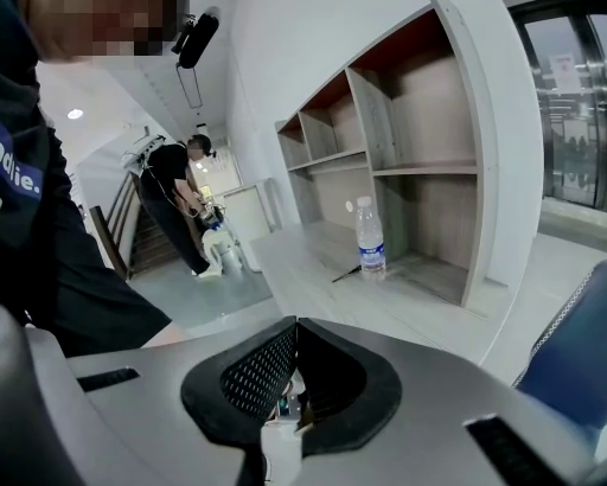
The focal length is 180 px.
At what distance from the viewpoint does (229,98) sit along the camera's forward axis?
2182mm

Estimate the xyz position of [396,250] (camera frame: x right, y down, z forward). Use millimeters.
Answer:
(278, 26, 505)

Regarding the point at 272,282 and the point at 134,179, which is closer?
the point at 272,282

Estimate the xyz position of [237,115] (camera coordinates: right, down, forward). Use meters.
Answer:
(-0.922, -1.770, 2.049)

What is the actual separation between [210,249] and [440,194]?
1781mm

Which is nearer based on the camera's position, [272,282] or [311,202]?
[272,282]

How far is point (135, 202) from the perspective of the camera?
111.24 inches

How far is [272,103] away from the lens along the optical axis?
1.020 m

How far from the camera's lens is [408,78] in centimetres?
28.5

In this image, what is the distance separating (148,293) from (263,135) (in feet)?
7.514

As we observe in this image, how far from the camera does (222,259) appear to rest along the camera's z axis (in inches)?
81.92

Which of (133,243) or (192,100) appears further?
(133,243)

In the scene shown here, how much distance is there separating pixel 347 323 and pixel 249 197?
123.0cm

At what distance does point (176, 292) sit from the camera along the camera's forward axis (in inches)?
67.28

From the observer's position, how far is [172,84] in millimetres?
1598

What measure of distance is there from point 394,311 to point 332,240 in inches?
17.08

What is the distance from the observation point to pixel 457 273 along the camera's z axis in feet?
1.220

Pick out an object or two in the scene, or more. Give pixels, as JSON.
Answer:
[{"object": "water bottle", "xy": [368, 238]}]
